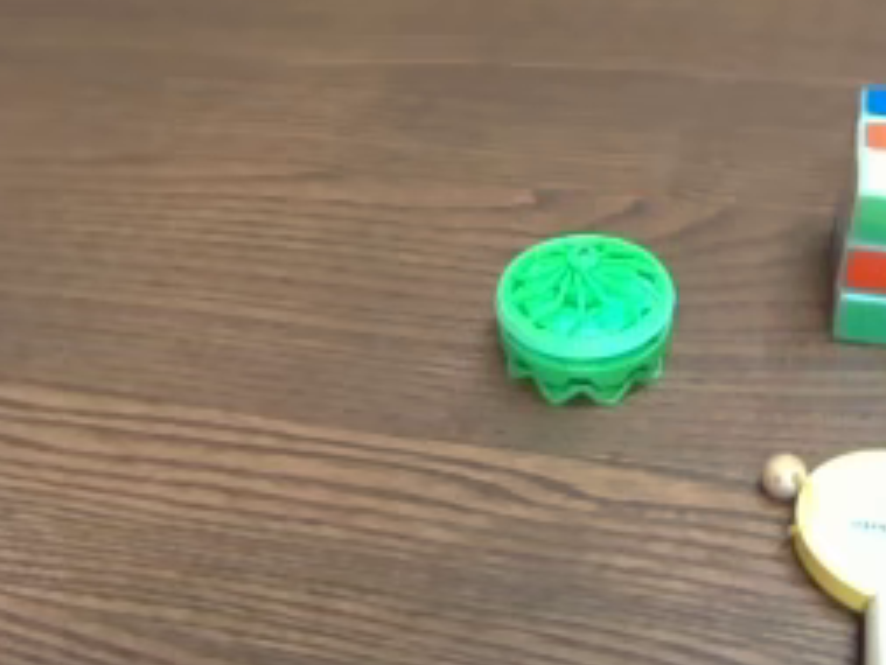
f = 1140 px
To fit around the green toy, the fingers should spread 4.8 centimeters.
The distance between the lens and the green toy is 33.2 centimeters.
